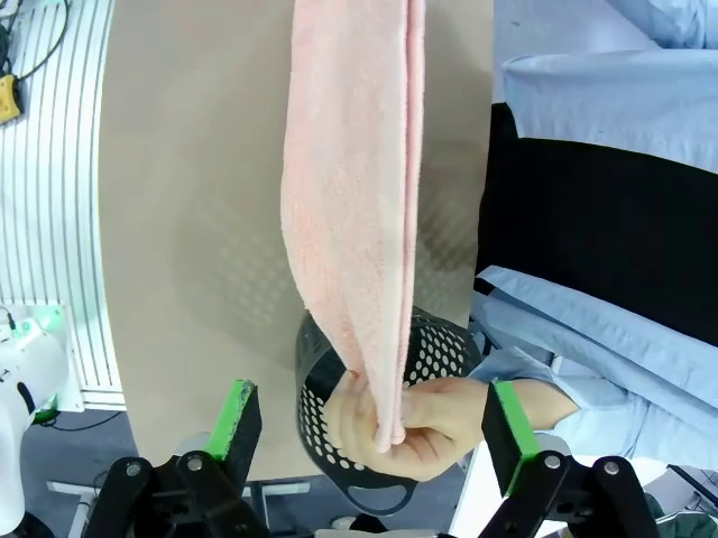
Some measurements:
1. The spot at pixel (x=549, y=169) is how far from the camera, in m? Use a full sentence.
The z-distance from the camera to the spot at pixel (x=549, y=169) is 0.51 meters.
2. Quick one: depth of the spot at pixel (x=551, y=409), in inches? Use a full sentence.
In camera coordinates, the spot at pixel (x=551, y=409) has a depth of 13 inches.
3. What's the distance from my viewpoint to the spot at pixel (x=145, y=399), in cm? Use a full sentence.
The spot at pixel (x=145, y=399) sits 58 centimeters from the camera.
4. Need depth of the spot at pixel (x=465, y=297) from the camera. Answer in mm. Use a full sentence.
From the lens, the spot at pixel (x=465, y=297) is about 678 millimeters away.
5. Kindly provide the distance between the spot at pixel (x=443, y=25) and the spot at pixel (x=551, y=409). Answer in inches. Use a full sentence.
The segment joining the spot at pixel (x=443, y=25) and the spot at pixel (x=551, y=409) has a length of 22 inches.
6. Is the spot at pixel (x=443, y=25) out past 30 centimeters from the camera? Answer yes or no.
yes
